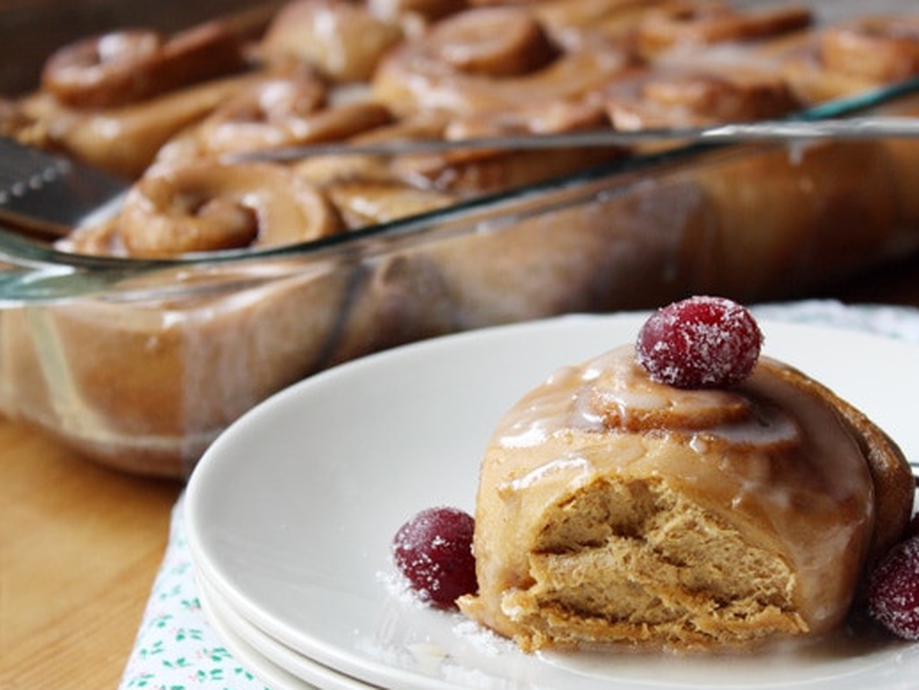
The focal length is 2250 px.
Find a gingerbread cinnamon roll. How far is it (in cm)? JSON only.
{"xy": [210, 211], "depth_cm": 49.0}
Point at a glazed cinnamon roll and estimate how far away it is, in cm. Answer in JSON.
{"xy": [678, 509], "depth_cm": 35.0}
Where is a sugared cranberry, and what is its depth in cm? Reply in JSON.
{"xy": [699, 343], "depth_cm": 35.8}
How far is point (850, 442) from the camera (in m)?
0.368
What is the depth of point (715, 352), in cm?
35.8
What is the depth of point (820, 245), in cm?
56.3
